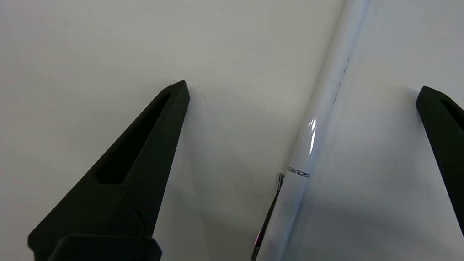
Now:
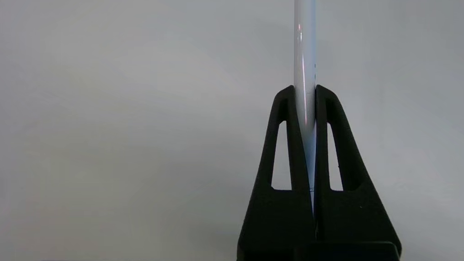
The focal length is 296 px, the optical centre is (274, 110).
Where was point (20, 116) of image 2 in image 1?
out of view
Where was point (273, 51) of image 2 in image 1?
out of view
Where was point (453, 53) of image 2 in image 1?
out of view
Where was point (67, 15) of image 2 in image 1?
out of view
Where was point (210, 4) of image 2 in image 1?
out of view
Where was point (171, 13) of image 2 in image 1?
out of view
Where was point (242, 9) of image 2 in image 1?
out of view
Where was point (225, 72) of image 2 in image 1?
out of view
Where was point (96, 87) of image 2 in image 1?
out of view
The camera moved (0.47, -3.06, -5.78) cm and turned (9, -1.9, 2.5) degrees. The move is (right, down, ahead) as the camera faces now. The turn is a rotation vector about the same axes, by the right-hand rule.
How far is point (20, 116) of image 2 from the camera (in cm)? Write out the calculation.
Match in image 1: out of view, so can't triangulate
Depth by eye ≈ 17.8 cm
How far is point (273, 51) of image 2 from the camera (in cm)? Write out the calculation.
Match in image 1: out of view, so can't triangulate
Depth by eye ≈ 19.5 cm
